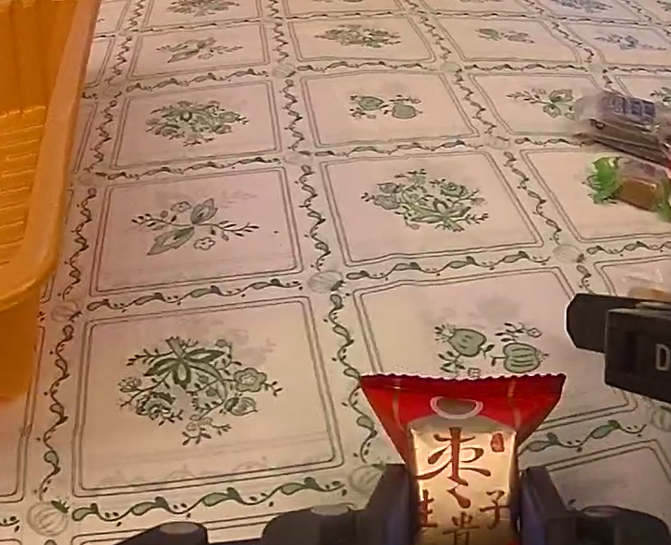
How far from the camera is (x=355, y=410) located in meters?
0.217

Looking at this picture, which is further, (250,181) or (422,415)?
(250,181)

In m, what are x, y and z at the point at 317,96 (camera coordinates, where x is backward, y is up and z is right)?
(-0.373, 0.097, -0.012)

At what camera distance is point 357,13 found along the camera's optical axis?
1.521 feet

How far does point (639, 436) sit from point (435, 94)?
235 millimetres

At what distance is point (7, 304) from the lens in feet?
0.528

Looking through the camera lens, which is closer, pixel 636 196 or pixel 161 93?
pixel 636 196

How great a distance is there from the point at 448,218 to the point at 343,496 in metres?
0.140

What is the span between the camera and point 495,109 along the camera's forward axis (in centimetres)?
36.8

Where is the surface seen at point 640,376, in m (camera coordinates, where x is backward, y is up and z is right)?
(-0.149, -0.024, 0.071)

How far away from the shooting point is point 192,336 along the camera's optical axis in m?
0.241

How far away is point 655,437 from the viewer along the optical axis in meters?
0.205

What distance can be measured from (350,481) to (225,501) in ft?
0.124

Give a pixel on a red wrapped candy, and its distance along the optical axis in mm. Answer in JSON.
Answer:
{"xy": [460, 496], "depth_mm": 137}

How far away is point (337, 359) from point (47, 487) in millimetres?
106

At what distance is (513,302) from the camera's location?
25.3 cm

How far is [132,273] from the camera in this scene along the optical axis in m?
0.266

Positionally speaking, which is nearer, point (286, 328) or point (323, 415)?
point (323, 415)
